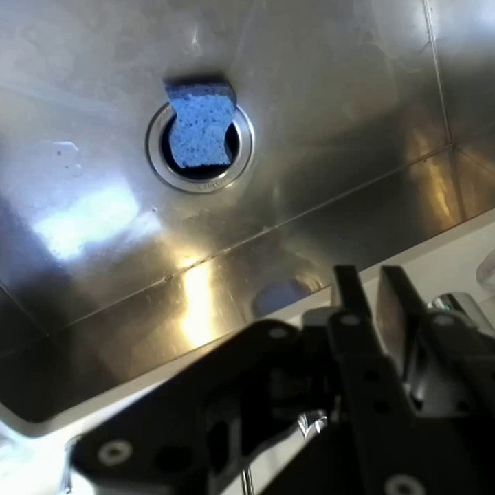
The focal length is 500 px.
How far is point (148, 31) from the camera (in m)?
0.488
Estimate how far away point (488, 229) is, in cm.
50.3
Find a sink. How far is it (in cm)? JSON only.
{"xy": [314, 97], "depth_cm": 56.5}
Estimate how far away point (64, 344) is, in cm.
62.6
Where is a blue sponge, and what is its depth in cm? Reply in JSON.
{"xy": [201, 130], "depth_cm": 55.0}
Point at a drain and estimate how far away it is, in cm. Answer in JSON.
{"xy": [245, 141], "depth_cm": 57.5}
